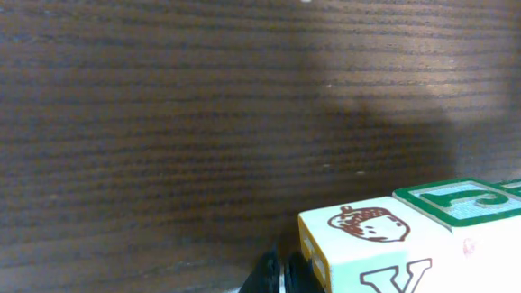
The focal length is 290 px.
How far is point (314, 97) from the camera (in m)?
0.095
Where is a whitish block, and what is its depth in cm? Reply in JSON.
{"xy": [378, 249], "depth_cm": 7.0}
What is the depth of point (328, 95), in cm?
9.6
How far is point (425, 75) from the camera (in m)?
0.106
